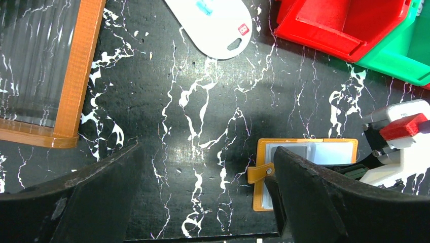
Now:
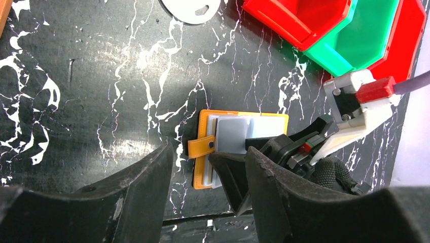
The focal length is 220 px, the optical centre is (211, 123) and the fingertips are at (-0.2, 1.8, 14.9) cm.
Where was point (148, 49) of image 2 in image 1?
[188, 88]
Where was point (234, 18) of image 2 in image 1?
[269, 43]
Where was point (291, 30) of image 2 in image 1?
[335, 44]
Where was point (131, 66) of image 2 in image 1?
[174, 105]
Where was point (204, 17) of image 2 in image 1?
[237, 50]
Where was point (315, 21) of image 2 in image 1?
[367, 27]
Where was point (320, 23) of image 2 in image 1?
[372, 30]
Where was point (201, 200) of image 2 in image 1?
[248, 220]
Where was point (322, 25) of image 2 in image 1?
[375, 32]
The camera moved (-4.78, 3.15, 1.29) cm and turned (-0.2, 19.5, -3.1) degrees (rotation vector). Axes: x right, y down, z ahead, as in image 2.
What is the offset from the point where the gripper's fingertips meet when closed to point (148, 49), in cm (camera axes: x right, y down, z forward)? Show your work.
Match in image 1: (188, 88)
Lens distortion: small
With the camera's turn undone = (188, 88) rotated by (0.2, -19.5, 3.1) degrees = (108, 80)
Parallax in x = 108 - 148 = -40 px
Pixels from centre = 108 - 211 = -103 px
Depth = (focal length * move right - pixels from centre * move ahead) / parallax = (220 * (-4.78) - (-103) * 1.29) / (-40) = (-1051.6 - (-132.87)) / (-40) = -918.73 / (-40) = 23.0 cm
Right of the camera = (x - centre x) * depth / focal length = (148 - 211) * 23.0 / 220 = -6.6 cm
Down from the camera = (y - centre y) * depth / focal length = (49 - 123) * 23.0 / 220 = -7.7 cm
Offset = (right, down, depth) - fingertips = (-6.6, -7.7, 23.0) - (-0.2, 1.8, 14.9) = (-6.4, -9.5, 8.1) cm
If I closed now, would that point be between the fingertips? no
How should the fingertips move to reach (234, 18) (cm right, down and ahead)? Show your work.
Match in image 1: (269, 43)
Lens distortion: small
With the camera's turn undone = (269, 43) rotated by (0.2, -19.5, 3.1) degrees = (197, 46)
Parallax in x = 197 - 234 = -37 px
Pixels from centre = 197 - 211 = -14 px
Depth = (focal length * move right - pixels from centre * move ahead) / parallax = (220 * (-4.78) - (-14) * 1.29) / (-37) = (-1051.6 - (-18.06)) / (-37) = -1033.54 / (-37) = 27.9 cm
Right of the camera = (x - centre x) * depth / focal length = (234 - 211) * 27.9 / 220 = 2.9 cm
Down from the camera = (y - centre y) * depth / focal length = (18 - 123) * 27.9 / 220 = -13.3 cm
Offset = (right, down, depth) - fingertips = (2.9, -13.3, 27.9) - (-0.2, 1.8, 14.9) = (3.1, -15.1, 13.0) cm
If I closed now, would that point be between the fingertips? no
